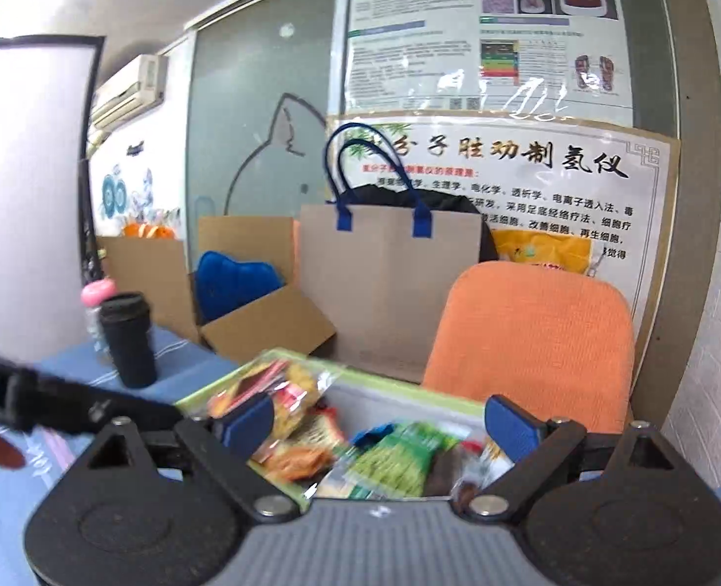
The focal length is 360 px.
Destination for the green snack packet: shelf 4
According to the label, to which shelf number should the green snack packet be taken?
The green snack packet should be taken to shelf 4.
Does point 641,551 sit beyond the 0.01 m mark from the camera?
yes
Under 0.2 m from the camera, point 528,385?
no
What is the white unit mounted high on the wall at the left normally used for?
Cooling or heating a room
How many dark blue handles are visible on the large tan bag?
There are two dark blue handles.
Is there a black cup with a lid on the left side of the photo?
Yes, there is.
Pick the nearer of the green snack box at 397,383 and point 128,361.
green snack box at 397,383
